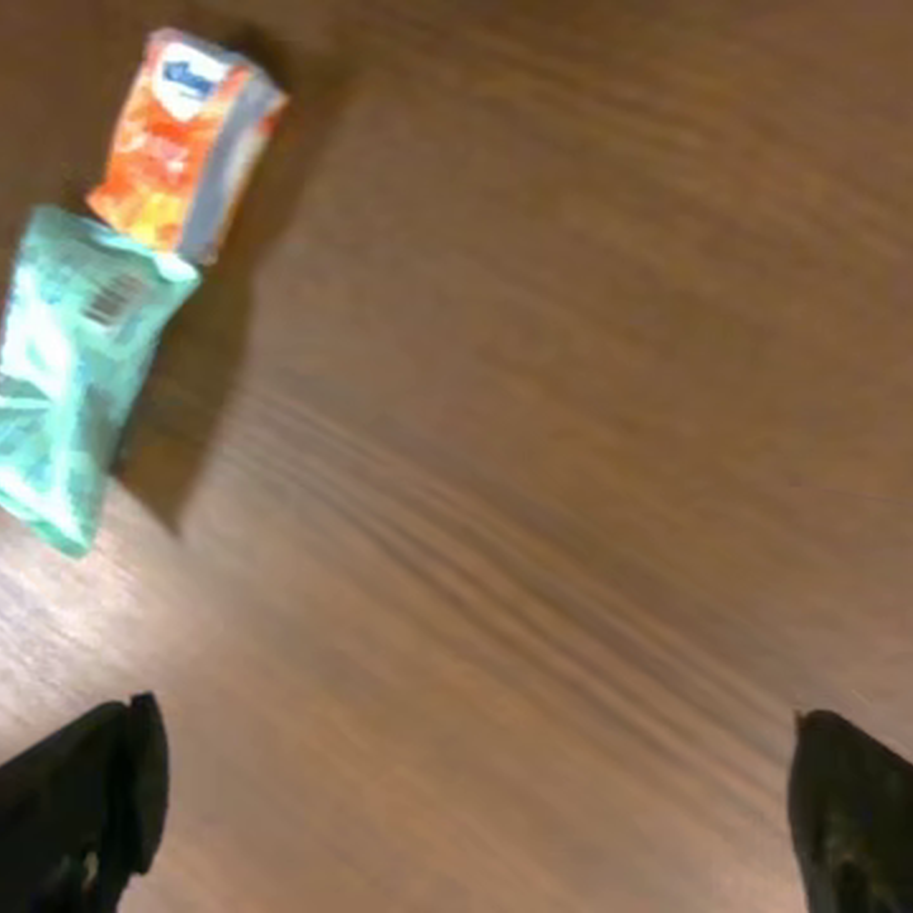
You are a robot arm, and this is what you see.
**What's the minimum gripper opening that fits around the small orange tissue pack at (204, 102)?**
Roughly 5.4 cm

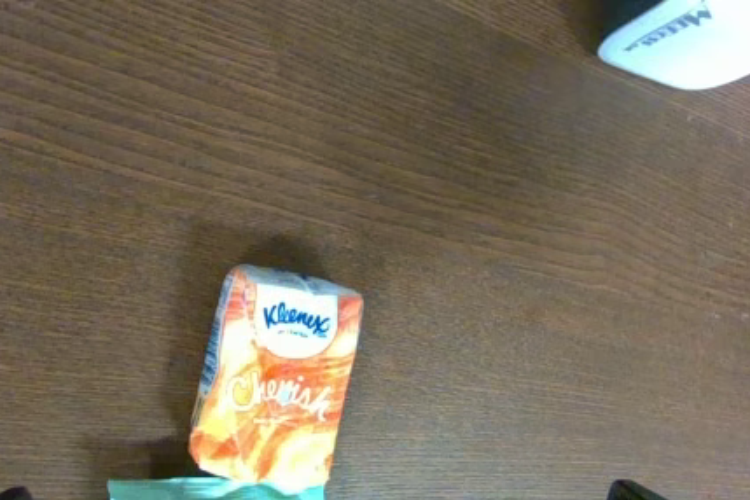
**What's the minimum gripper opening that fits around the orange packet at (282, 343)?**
Roughly 5.3 cm

